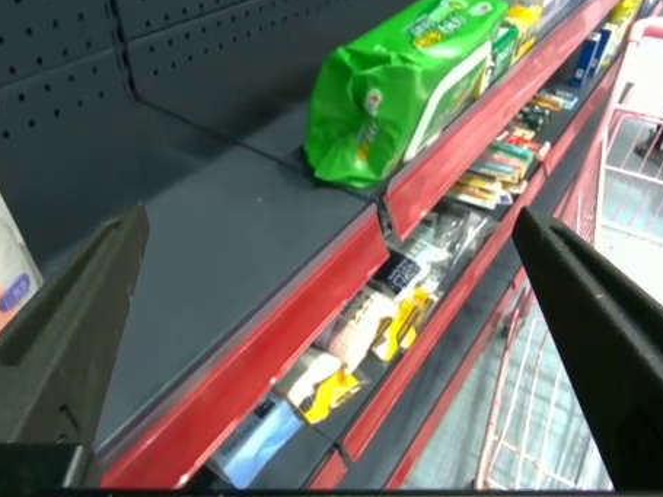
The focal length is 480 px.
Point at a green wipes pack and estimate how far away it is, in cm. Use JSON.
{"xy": [397, 79], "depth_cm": 30.1}
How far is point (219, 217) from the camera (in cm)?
35.7
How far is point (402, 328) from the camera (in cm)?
74.0
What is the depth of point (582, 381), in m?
0.100
